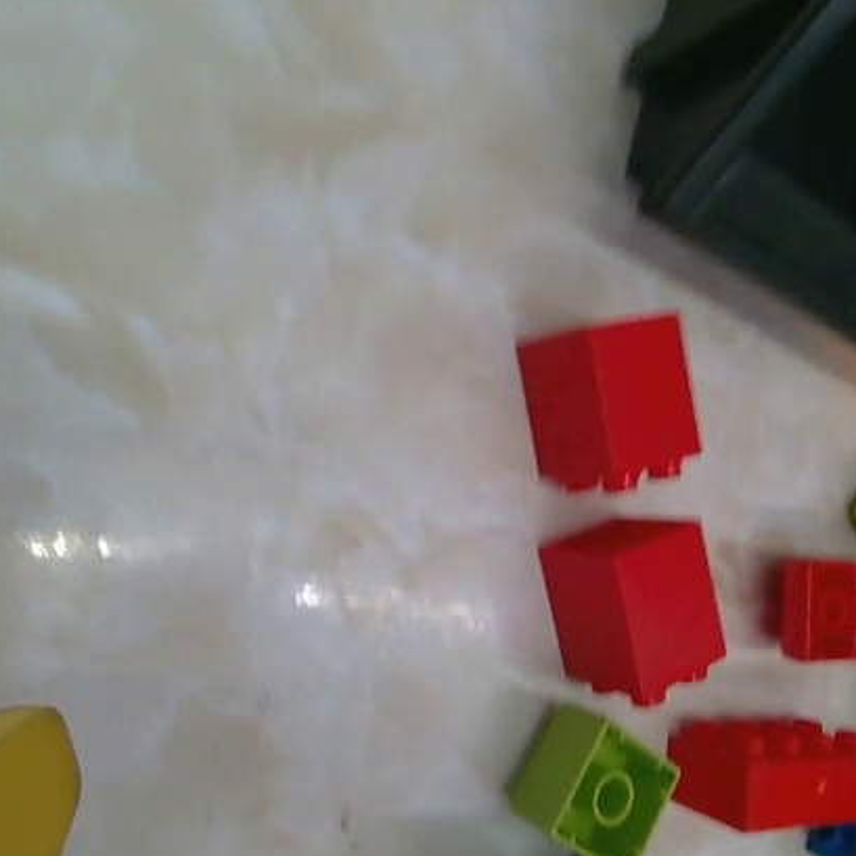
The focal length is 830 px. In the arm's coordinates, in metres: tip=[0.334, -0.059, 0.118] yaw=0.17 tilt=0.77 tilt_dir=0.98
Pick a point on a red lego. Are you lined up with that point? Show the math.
Red lego: at (605, 386)
Spot straight below the gripper: (219, 638)
Error right in the picture ≈ 0.082 m
Error up in the picture ≈ 0.059 m
Picture right, in the arm's axes = (cos(yaw), sin(yaw)) = (cos(0.17), sin(0.17)) = (0.986, 0.169)
Picture up, in the arm's axes = (-sin(yaw), cos(yaw)) = (-0.169, 0.986)
Move = error right · picture right + error up · picture up = 0.082 · (0.986, 0.169) + 0.059 · (-0.169, 0.986) = (0.071, 0.072) m
Target = tip + move = (0.334, -0.059) + (0.071, 0.072) = (0.405, 0.013) m
Distance to move = √(0.071² + 0.072²) = 0.101 m
Lined up (within 0.02 m)? 0.101 ≥ 0.02, so no
